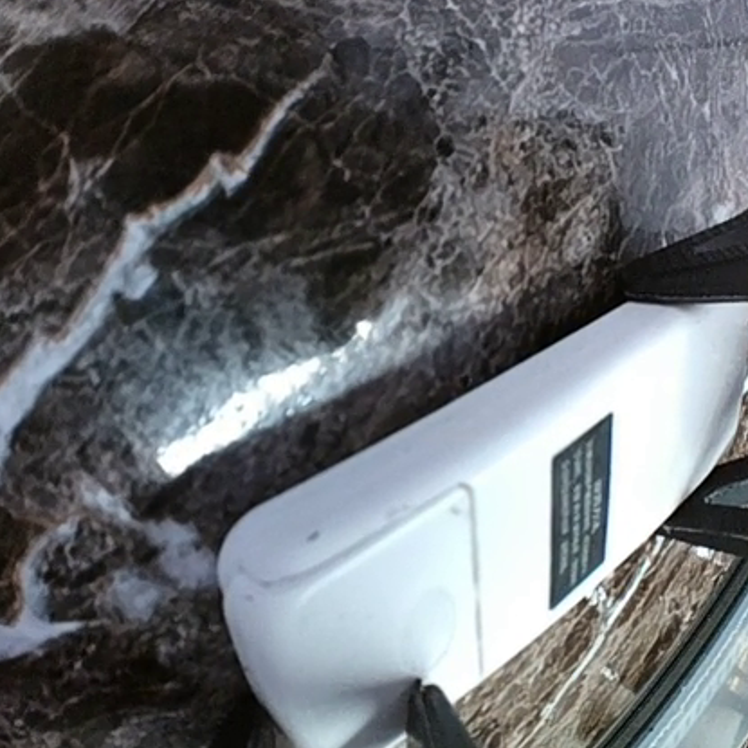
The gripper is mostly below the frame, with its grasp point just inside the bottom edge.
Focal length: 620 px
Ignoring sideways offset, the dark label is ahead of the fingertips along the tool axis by 2.0 cm.
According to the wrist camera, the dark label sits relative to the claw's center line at 3.5 cm up.
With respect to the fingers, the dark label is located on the right.
